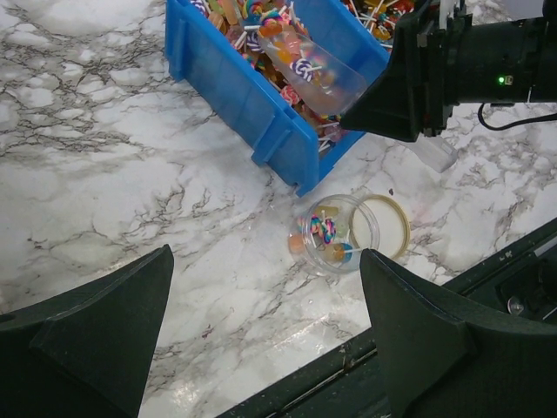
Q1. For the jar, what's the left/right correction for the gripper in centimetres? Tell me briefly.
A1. Roughly 5.4 cm right for the jar.

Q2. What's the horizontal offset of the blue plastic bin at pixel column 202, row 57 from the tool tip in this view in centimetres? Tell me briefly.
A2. Something like 7.1 cm left.

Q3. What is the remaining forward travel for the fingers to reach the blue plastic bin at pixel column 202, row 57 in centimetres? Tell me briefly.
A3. About 25.0 cm, forward only.

